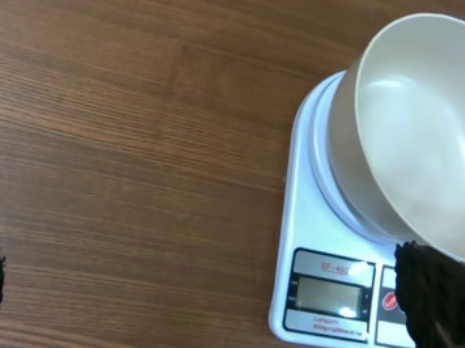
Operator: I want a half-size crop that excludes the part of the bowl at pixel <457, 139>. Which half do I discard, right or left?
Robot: right
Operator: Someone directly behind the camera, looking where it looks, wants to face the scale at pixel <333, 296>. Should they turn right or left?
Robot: right
